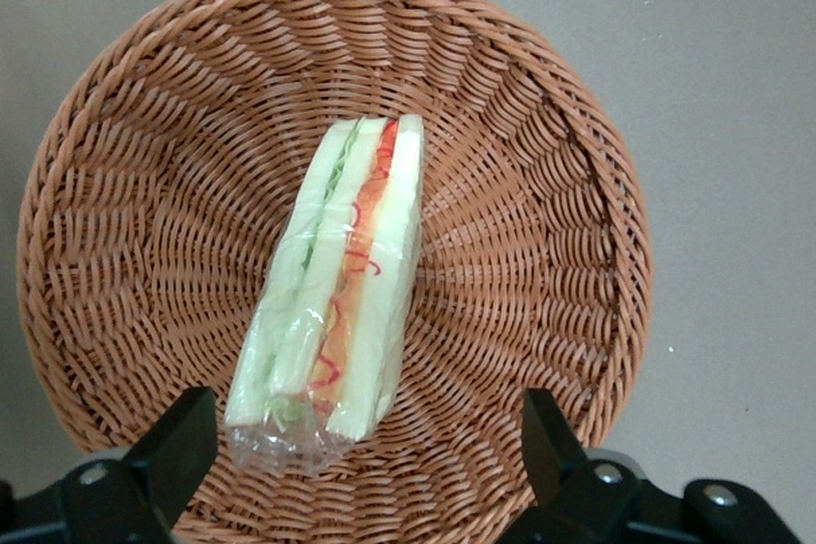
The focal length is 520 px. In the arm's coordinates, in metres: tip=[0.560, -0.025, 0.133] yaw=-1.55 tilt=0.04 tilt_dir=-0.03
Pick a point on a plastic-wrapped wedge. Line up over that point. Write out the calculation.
Plastic-wrapped wedge: at (346, 302)
Spot straight below the gripper: (376, 378)
Offset right in the picture ≈ -0.012 m
Offset up in the picture ≈ 0.022 m
Picture right, in the arm's axes = (cos(yaw), sin(yaw)) = (cos(-1.55), sin(-1.55)) = (0.021, -1.000)
Picture up, in the arm's axes = (-sin(yaw), cos(yaw)) = (1.000, 0.021)
Move = offset right × picture right + offset up × picture up = -0.012 × (0.021, -1.000) + 0.022 × (1.000, 0.021) = (0.022, 0.012) m
Target = tip + move = (0.560, -0.025) + (0.022, 0.012) = (0.582, -0.013) m
Length of the move = √(0.022² + 0.012²) = 0.025 m
Lined up already (within 0.02 m)? 0.025 ≥ 0.02, so no
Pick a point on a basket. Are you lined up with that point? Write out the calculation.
Basket: at (542, 168)
Spot straight below the gripper: (376, 378)
Offset right in the picture ≈ 0.079 m
Offset up in the picture ≈ 0.068 m
Picture right, in the arm's axes = (cos(yaw), sin(yaw)) = (cos(-1.55), sin(-1.55)) = (0.021, -1.000)
Picture up, in the arm's axes = (-sin(yaw), cos(yaw)) = (1.000, 0.021)
Move = offset right × picture right + offset up × picture up = 0.079 × (0.021, -1.000) + 0.068 × (1.000, 0.021) = (0.070, -0.078) m
Target = tip + move = (0.560, -0.025) + (0.070, -0.078) = (0.630, -0.103) m
Length of the move = √(0.070² + (-0.078)²) = 0.105 m
Lined up (within 0.02 m)? 0.105 ≥ 0.02, so no
